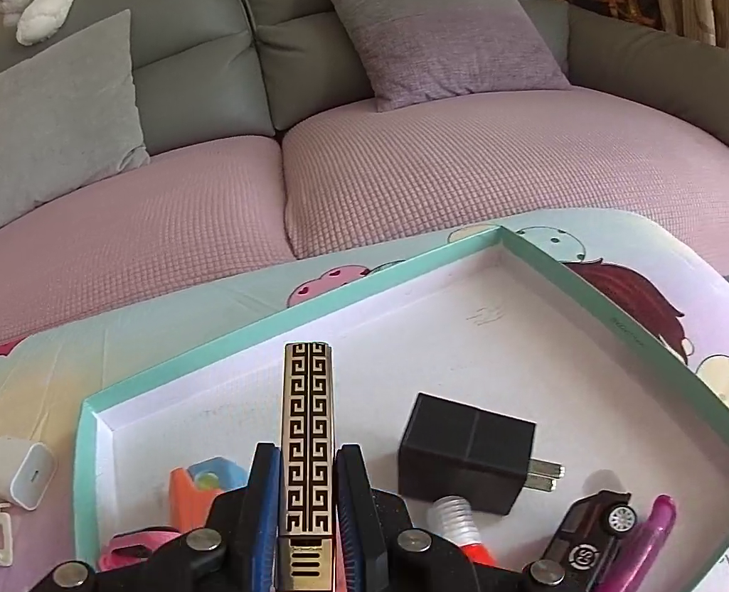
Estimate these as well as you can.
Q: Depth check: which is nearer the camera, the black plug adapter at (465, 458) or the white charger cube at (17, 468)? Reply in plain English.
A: Comparing the black plug adapter at (465, 458) and the white charger cube at (17, 468), the smaller distance from the camera belongs to the black plug adapter.
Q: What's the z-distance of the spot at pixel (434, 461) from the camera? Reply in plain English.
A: The estimated depth of the spot at pixel (434, 461) from the camera is 15.1 cm.
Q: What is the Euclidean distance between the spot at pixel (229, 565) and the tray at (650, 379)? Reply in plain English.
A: Measured point to point, the spot at pixel (229, 565) and the tray at (650, 379) are 22.1 cm apart.
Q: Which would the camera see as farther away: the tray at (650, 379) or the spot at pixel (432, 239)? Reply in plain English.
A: Measured from the camera, the farther of the tray at (650, 379) and the spot at pixel (432, 239) is the spot at pixel (432, 239).
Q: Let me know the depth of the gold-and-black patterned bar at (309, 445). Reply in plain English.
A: Relative to the camera, the gold-and-black patterned bar at (309, 445) sits at a depth of 10.8 cm.
